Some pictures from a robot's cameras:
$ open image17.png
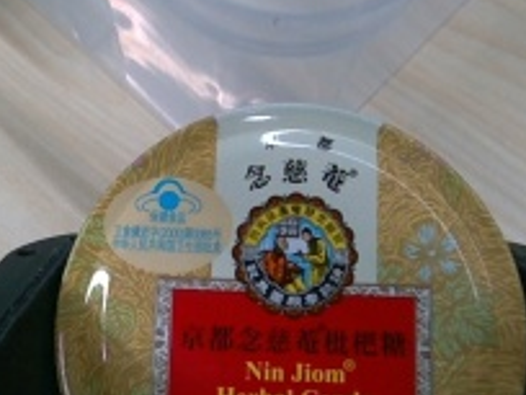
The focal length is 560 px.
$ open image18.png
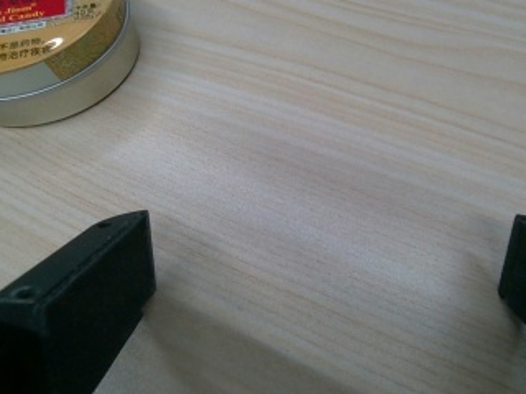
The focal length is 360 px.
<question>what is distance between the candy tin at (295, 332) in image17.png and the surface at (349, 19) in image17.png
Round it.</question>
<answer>around 20 cm</answer>
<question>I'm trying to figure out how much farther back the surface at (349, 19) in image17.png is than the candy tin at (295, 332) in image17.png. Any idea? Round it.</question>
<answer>around 17 cm</answer>
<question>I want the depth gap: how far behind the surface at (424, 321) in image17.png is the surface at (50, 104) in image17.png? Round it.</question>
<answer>around 14 cm</answer>
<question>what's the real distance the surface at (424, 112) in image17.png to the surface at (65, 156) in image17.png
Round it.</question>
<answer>around 14 cm</answer>
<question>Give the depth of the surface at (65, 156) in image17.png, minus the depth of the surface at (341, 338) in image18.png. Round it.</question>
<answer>12 cm</answer>
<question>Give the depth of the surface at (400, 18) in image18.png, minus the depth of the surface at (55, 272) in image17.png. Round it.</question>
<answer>6 cm</answer>
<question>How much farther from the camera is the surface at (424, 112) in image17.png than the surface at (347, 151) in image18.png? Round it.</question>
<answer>12 cm</answer>
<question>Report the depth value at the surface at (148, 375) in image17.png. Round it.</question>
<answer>around 7 cm</answer>
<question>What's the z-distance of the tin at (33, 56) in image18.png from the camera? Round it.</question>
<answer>around 11 cm</answer>
